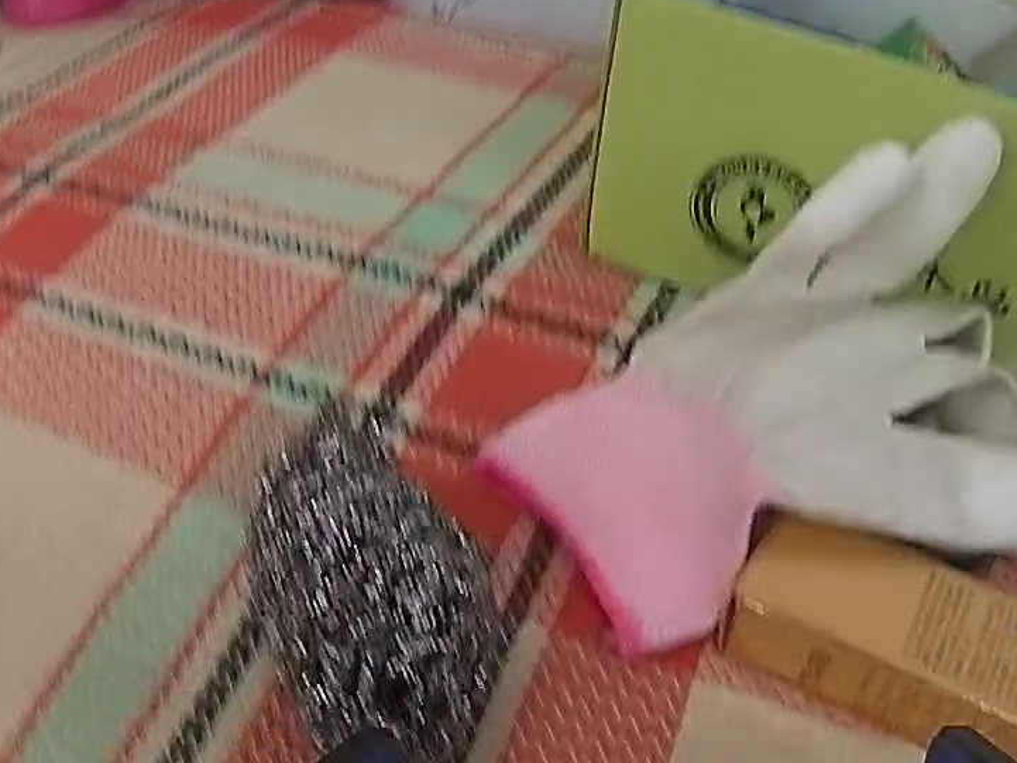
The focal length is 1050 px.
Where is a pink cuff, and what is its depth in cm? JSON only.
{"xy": [643, 478], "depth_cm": 23.4}
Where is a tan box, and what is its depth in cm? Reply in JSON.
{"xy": [855, 618], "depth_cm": 21.1}
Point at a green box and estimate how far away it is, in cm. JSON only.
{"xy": [752, 76], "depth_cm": 24.4}
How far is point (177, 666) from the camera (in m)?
0.20
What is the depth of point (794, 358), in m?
0.24
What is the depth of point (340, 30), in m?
0.38
